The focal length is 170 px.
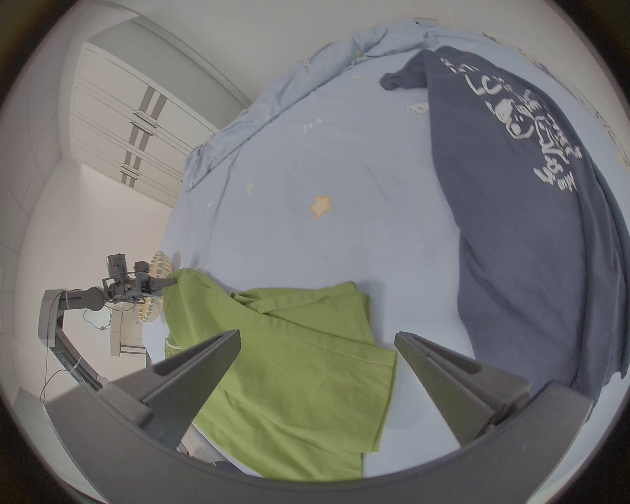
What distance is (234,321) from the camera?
226 millimetres

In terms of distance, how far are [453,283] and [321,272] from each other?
134 millimetres

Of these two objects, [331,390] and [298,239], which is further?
[298,239]

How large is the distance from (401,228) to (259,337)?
0.686 feet

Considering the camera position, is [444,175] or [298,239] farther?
[298,239]

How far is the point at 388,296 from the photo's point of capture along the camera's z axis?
147mm

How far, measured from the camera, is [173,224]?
0.816 meters

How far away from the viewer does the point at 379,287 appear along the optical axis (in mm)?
154

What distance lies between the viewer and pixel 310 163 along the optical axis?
27.5 centimetres

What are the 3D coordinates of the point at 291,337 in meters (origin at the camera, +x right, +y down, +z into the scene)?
(-0.026, 0.095, 0.178)

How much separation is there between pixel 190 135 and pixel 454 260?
1.644 metres

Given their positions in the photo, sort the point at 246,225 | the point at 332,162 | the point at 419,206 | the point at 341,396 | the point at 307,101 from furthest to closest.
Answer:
the point at 307,101, the point at 246,225, the point at 332,162, the point at 419,206, the point at 341,396

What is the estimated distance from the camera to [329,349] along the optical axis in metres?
0.154

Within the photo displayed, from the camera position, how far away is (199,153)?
84.9 cm

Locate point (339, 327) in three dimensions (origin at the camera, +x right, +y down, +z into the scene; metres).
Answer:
(0.023, 0.072, 0.155)

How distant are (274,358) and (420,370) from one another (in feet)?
0.554

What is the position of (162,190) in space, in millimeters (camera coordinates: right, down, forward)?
(-1780, -721, 1496)

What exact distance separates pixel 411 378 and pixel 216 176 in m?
0.782

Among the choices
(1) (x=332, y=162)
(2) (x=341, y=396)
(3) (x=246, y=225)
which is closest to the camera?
(2) (x=341, y=396)

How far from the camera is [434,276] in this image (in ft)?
0.429

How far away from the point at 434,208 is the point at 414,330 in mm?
119

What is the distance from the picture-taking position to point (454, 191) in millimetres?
133

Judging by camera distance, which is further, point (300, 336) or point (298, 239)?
point (298, 239)
